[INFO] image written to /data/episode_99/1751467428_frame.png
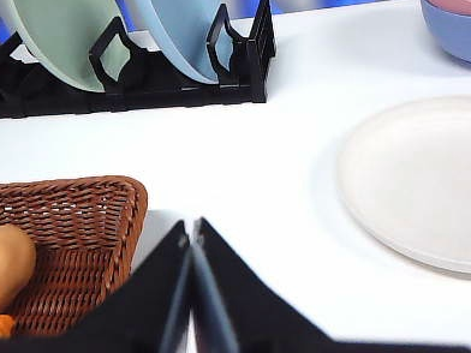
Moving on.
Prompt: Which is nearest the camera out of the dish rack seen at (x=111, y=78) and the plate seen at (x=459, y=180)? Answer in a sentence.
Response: Checking the dish rack seen at (x=111, y=78) against the plate seen at (x=459, y=180), the one with less depth is the plate.

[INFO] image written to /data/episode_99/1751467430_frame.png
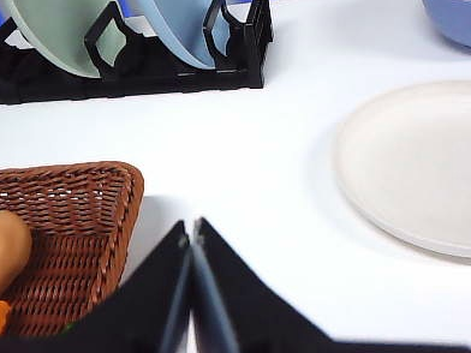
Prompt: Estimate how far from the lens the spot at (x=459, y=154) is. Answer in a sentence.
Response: The spot at (x=459, y=154) has a depth from the camera of 0.47 m.

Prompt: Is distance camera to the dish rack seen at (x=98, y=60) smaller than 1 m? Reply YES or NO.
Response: YES

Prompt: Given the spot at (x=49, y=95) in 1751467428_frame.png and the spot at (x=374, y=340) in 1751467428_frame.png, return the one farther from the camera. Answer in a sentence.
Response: Between the spot at (x=49, y=95) in 1751467428_frame.png and the spot at (x=374, y=340) in 1751467428_frame.png, the object deeper in the scene is the spot at (x=49, y=95) in 1751467428_frame.png.

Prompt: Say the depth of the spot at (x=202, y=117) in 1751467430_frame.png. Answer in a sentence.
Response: Measured from the camera, the spot at (x=202, y=117) in 1751467430_frame.png is 0.58 m away.

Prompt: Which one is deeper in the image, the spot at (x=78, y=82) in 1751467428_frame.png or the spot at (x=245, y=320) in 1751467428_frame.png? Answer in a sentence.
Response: Comparing the spot at (x=78, y=82) in 1751467428_frame.png and the spot at (x=245, y=320) in 1751467428_frame.png, the more distant object is the spot at (x=78, y=82) in 1751467428_frame.png.

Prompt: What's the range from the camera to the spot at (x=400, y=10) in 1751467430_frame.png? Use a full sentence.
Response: The camera's distance to the spot at (x=400, y=10) in 1751467430_frame.png comes out to 0.69 m.

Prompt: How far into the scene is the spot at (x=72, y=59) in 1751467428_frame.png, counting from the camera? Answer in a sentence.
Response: The spot at (x=72, y=59) in 1751467428_frame.png lies at roughly 0.61 m from the camera.

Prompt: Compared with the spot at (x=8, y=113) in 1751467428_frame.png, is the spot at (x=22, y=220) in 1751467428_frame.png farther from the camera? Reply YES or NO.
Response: NO

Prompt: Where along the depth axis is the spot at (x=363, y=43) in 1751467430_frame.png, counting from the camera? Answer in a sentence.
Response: The estimated depth of the spot at (x=363, y=43) in 1751467430_frame.png from the camera is 0.64 m.

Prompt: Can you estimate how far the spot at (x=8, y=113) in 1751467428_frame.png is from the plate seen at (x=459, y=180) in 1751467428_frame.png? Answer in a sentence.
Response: From the plate seen at (x=459, y=180) in 1751467428_frame.png to the spot at (x=8, y=113) in 1751467428_frame.png it is 0.49 m.

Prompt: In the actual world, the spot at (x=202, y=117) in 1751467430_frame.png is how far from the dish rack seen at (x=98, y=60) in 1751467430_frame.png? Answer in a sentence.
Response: The segment joining the spot at (x=202, y=117) in 1751467430_frame.png and the dish rack seen at (x=98, y=60) in 1751467430_frame.png has a length of 0.15 m.

